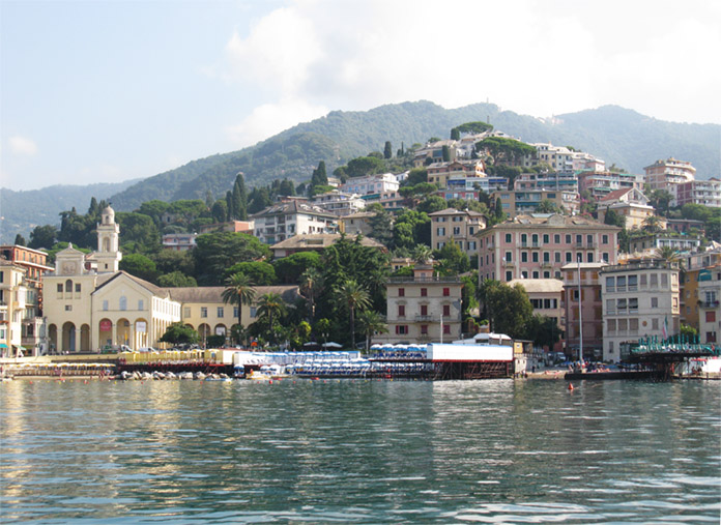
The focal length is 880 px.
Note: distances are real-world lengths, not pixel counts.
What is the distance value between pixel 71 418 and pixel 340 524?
2771cm

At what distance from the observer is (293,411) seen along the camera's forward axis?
4750cm

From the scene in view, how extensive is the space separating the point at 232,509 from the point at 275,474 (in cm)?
489

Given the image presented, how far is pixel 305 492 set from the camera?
23.5m

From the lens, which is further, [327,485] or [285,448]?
[285,448]

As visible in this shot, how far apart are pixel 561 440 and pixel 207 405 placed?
24.9 meters

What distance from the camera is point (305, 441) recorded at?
3391cm

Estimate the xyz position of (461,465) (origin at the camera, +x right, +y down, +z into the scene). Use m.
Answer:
(3.17, 6.38, 27.59)

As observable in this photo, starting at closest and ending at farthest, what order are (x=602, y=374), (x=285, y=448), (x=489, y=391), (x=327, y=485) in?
1. (x=327, y=485)
2. (x=285, y=448)
3. (x=489, y=391)
4. (x=602, y=374)

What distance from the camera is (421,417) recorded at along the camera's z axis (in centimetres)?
4294

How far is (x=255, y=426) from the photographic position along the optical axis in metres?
39.7

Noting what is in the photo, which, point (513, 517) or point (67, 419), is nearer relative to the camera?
point (513, 517)

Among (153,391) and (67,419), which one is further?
(153,391)

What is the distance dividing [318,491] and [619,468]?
9.73 meters

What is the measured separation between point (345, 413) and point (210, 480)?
68.8ft

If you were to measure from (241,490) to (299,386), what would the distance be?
4895 centimetres

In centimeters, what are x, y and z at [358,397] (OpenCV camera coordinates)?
(-10, 897, 5850)

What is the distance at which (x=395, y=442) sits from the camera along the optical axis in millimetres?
33250

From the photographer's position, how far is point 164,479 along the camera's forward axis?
2556 centimetres

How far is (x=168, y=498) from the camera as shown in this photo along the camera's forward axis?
22.9 meters

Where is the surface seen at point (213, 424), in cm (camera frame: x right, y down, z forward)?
(-677, 746, 4056)

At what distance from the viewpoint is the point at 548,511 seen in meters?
21.1

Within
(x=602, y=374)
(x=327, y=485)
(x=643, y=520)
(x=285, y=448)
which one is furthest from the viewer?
(x=602, y=374)
